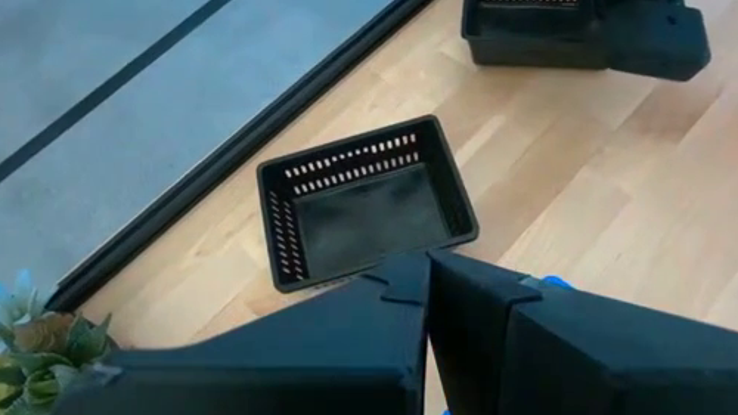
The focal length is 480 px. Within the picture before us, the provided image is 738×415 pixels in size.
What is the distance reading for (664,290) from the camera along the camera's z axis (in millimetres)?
389

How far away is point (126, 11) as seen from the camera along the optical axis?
5.895 feet

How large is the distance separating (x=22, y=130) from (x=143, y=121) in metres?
0.43

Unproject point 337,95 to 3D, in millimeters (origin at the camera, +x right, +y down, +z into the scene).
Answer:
(-34, -121, 512)

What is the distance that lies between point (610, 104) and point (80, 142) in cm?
160.9

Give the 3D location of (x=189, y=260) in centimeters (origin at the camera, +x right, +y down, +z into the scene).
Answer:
(-16.8, 5.0, 45.2)

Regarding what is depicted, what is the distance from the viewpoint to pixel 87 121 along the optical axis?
1.59 m

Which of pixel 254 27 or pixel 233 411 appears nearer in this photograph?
pixel 233 411

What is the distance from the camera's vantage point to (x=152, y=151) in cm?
150.5

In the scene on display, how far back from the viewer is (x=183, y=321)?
42.8 centimetres

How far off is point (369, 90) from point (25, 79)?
69.00 inches

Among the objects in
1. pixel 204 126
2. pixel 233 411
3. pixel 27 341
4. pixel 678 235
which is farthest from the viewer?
pixel 204 126

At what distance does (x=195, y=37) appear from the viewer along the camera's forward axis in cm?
169.8

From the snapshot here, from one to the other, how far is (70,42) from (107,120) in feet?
1.45

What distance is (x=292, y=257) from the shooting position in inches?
16.56

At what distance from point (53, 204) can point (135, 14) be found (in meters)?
0.79

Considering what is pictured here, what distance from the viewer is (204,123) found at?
152.8cm

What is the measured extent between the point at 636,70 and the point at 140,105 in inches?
63.37

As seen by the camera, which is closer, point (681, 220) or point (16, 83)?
point (681, 220)

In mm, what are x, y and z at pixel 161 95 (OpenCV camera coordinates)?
(-697, -378, 1602)

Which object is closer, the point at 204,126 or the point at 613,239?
the point at 613,239

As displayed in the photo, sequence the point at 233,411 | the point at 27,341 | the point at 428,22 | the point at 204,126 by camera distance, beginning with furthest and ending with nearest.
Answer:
the point at 204,126, the point at 428,22, the point at 27,341, the point at 233,411

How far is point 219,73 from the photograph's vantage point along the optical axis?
1.61 meters
